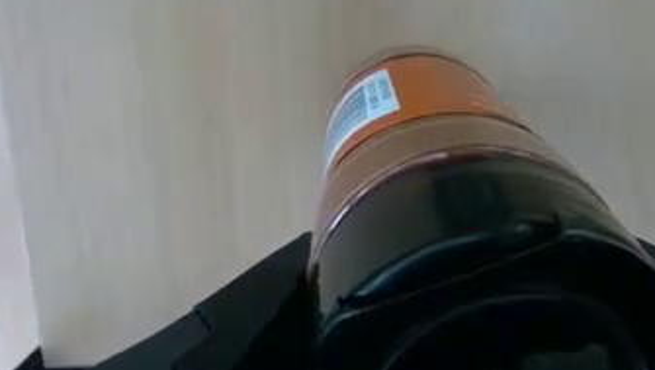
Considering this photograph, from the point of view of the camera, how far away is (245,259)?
199 millimetres

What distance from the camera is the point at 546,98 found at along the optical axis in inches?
6.94

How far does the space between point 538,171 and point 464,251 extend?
2.2cm

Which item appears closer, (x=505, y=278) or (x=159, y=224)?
(x=505, y=278)

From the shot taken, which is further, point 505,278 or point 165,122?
point 165,122

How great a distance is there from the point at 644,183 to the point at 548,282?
13.6 centimetres

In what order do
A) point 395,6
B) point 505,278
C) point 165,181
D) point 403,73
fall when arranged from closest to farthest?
point 505,278 → point 403,73 → point 395,6 → point 165,181

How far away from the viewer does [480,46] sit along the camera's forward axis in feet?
0.572

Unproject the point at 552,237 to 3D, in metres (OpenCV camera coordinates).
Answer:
(0.024, 0.006, 0.064)

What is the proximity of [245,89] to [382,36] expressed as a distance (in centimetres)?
4.2

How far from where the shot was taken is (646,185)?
180 millimetres

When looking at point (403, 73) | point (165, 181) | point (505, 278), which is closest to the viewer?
point (505, 278)

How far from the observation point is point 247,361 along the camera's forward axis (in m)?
0.065

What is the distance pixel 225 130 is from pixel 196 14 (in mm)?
33

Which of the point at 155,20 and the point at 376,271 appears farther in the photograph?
the point at 155,20

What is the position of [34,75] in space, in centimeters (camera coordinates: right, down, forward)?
(-8.3, -3.1, 18.9)

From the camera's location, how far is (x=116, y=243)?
202 mm

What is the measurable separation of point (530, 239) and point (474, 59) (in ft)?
0.395

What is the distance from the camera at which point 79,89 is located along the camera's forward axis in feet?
0.622

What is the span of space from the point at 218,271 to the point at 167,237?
0.060 feet

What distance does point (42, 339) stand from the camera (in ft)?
0.697

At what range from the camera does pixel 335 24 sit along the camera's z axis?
6.97 inches

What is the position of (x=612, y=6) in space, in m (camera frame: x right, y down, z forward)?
(0.081, -0.050, 0.168)
